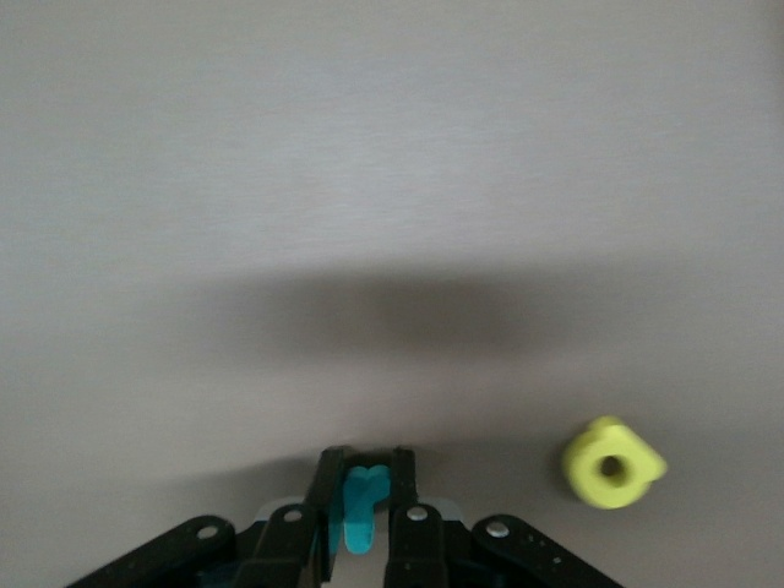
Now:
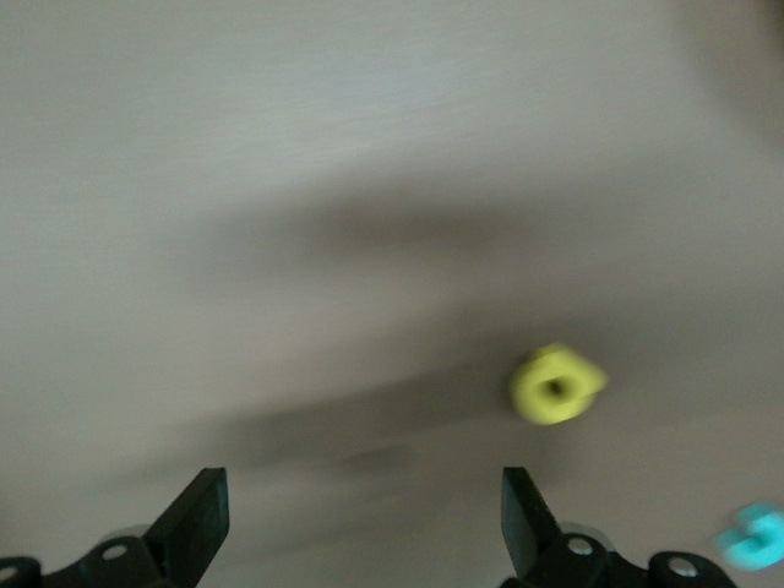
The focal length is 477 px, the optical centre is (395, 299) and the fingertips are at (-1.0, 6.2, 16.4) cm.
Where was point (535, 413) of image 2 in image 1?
[592, 493]
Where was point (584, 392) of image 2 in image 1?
[643, 478]
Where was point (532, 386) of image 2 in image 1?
[588, 461]
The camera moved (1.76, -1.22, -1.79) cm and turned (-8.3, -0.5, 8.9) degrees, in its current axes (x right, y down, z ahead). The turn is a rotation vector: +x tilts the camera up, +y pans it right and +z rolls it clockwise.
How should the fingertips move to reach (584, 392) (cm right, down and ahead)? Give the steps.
In image 1: (643, 478)
Lens distortion: small
With the camera's turn undone = (643, 478) rotated by (8.3, 0.5, -8.9) degrees = (658, 365)
Disparity in x = 658 - 584 = 74 px
Pixels from centre = 658 - 395 = 263 px
Depth = (focal length × move right - pixels from centre × move ahead) / disparity = (477 × 1.76 - 263 × (-1.79)) / 74 = (839.52 - (-470.77)) / 74 = 1310.29 / 74 = 17.7 cm
Right of the camera = (x - centre x) × depth / focal length = (584 - 395) × 17.7 / 477 = 7.0 cm
Down from the camera = (y - centre y) × depth / focal length = (392 - 299) × 17.7 / 477 = 3.5 cm
From the fingertips = (right, down, depth) - fingertips = (7.0, 3.5, 17.7) - (-1.0, 6.2, 16.4) = (8.0, -2.7, 1.3) cm
Between the fingers? no
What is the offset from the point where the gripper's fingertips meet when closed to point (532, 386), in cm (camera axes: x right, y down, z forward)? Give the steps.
In image 1: (588, 461)
Lens distortion: small
With the camera's turn undone = (588, 461) rotated by (8.3, 0.5, -8.9) degrees = (603, 357)
Disparity in x = 603 - 532 = 71 px
Pixels from centre = 603 - 395 = 208 px
Depth = (focal length × move right - pixels from centre × move ahead) / disparity = (477 × 1.76 - 208 × (-1.79)) / 71 = (839.52 - (-372.32)) / 71 = 1211.84 / 71 = 17.1 cm
Right of the camera = (x - centre x) × depth / focal length = (532 - 395) × 17.1 / 477 = 4.9 cm
Down from the camera = (y - centre y) × depth / focal length = (386 - 299) × 17.1 / 477 = 3.1 cm
From the fingertips = (right, down, depth) - fingertips = (4.9, 3.1, 17.1) - (-1.0, 6.2, 16.4) = (5.9, -3.1, 0.7) cm
Between the fingers? no
